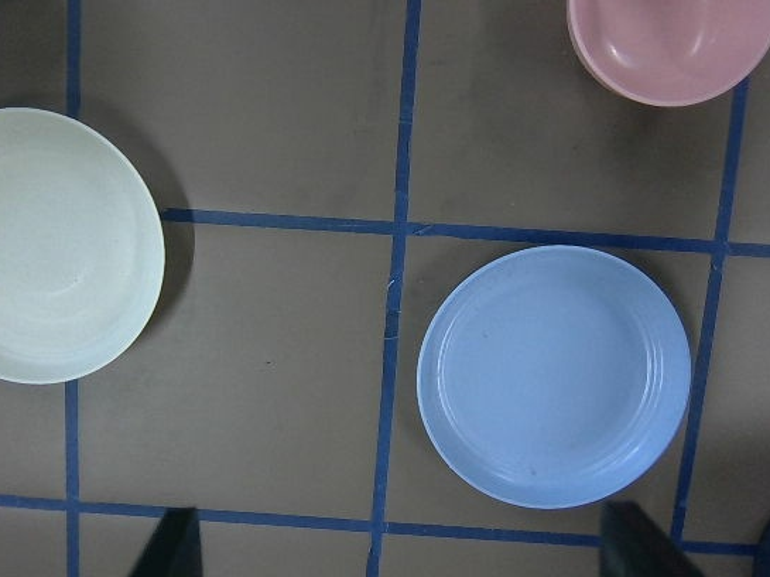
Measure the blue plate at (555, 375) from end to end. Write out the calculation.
Real size ≈ 20.1 cm
Opposite edges: (456, 474), (650, 280)
Apparent size = √((650 - 456)² + (474 - 280)²) = 274 px
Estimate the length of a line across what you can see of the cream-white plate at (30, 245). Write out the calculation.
Real size ≈ 20.0 cm
Opposite edges: (28, 108), (28, 383)
Apparent size = 383 - 108 = 275 px
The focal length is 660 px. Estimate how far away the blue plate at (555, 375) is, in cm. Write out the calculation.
Distance = focal length × real size / apparent size = 660 × 20.1 / 274 = 48.4 cm
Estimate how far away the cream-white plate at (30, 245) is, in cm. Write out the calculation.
Distance = focal length × real size / apparent size = 660 × 20.0 / 275 = 48.0 cm
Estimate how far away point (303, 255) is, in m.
0.494
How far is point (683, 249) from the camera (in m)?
0.489
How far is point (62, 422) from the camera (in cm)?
51.5
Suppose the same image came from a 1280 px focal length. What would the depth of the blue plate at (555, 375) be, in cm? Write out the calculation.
Distance = focal length × real size / apparent size = 1280 × 20.1 / 274 = 93.9 cm
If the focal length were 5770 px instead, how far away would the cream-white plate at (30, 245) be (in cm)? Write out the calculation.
Distance = focal length × real size / apparent size = 5770 × 20.0 / 275 = 419.6 cm
